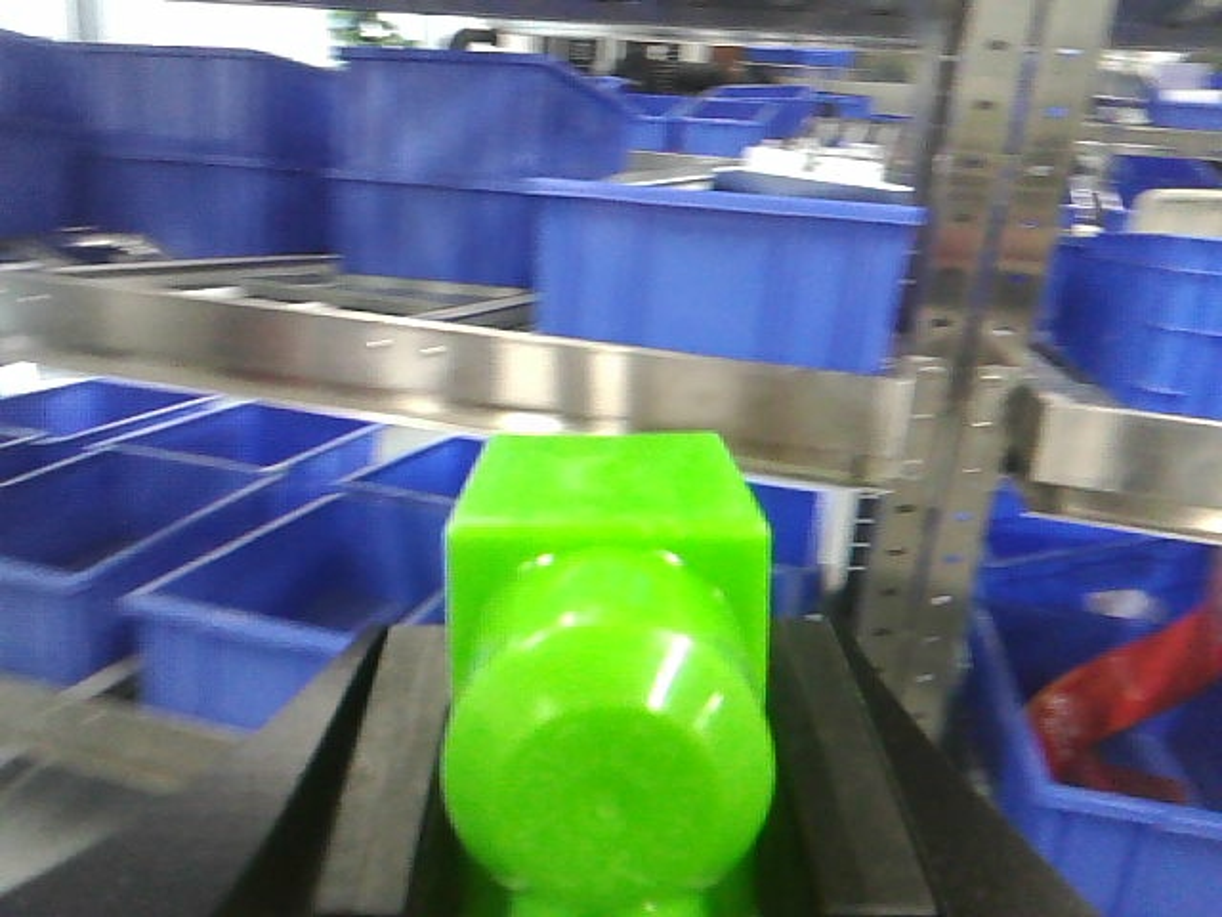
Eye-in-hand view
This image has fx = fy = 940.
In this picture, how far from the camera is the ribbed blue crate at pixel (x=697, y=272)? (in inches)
approx. 34.4 in

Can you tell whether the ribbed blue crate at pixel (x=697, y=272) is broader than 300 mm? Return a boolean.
false

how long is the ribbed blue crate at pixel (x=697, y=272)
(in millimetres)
approx. 330 mm

